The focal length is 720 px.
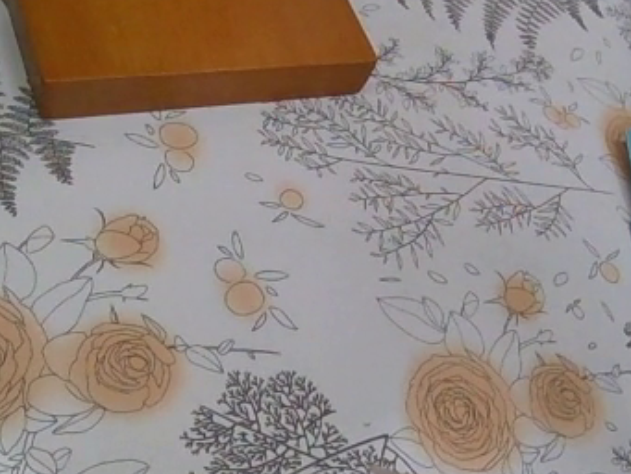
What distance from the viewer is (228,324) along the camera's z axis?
0.213m

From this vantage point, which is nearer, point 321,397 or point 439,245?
point 321,397

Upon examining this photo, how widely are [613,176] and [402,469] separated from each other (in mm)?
175

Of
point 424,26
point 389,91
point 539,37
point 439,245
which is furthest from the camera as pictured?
point 539,37

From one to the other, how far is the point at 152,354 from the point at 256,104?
4.08 inches

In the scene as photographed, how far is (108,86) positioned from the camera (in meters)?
0.223

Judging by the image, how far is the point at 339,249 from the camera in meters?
0.242

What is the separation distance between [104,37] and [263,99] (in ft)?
0.195

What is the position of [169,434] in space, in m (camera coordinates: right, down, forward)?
(-0.039, 0.053, 0.190)

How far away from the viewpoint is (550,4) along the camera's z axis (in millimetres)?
365

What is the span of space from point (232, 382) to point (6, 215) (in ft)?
0.264

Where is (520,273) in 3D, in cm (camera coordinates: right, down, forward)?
(7.6, 1.4, 26.7)

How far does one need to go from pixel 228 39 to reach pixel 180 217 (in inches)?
2.56

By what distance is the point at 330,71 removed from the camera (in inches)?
10.36

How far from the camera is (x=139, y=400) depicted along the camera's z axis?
0.192 m

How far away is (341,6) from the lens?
0.908 ft

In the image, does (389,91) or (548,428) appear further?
(389,91)

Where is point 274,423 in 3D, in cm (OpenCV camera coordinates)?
(-1.2, 5.3, 20.3)

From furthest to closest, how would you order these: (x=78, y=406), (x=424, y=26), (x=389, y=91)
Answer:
1. (x=424, y=26)
2. (x=389, y=91)
3. (x=78, y=406)

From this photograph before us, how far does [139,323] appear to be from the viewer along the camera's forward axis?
0.203 m

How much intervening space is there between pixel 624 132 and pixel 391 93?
120 mm

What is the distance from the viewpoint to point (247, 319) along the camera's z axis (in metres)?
0.216

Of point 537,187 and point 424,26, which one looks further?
point 424,26
